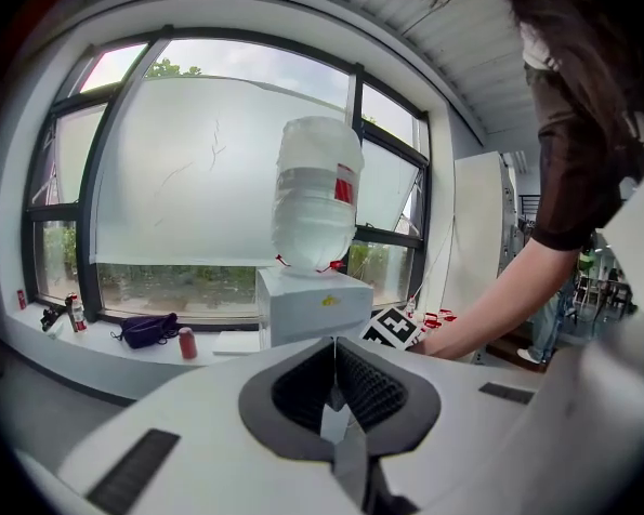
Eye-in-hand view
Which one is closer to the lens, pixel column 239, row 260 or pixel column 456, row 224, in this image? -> Pixel column 239, row 260.
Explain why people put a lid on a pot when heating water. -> A lid traps heat and steam, so the water boils sooner and uses less energy.
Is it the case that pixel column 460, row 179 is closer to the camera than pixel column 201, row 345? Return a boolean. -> False
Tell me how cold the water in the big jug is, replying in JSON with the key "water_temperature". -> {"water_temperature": "can't tell from the photo"}
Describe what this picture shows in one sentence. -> A fisheye view past a dark gripper shows a large water jug upside down on a white dispenser in front of a wide window, with a person reaching in from the right.
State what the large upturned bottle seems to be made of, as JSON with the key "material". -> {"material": "clear plastic"}
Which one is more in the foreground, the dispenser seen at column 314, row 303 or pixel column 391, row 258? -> The dispenser seen at column 314, row 303.
